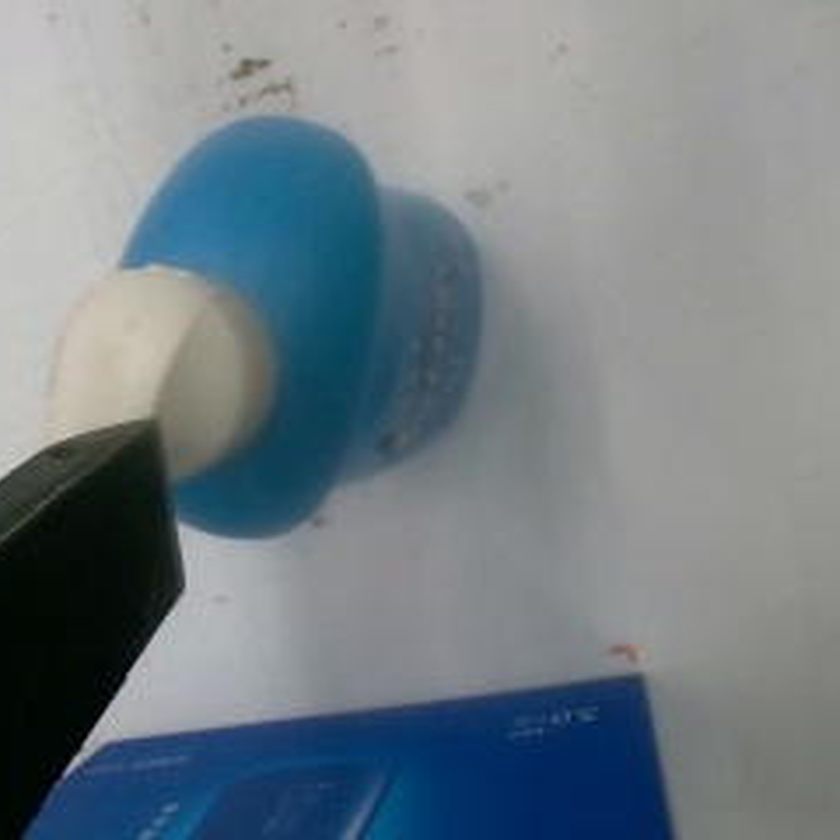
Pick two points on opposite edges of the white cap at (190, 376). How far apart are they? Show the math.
True size ≈ 3.1 cm
Endpoints: (64, 339), (272, 400)
Size in pixels = √((272 − 64)² + (400 − 339)²) = 217 px
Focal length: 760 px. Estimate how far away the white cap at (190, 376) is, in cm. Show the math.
Depth = focal length × true size / size in pixels = 760 × 3.1 / 217 = 10.9 cm
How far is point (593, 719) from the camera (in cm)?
27.6
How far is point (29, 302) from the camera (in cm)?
32.1
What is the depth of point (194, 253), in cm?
13.0
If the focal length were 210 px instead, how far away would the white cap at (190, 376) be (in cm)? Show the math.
Depth = focal length × true size / size in pixels = 210 × 3.1 / 217 = 3.0 cm
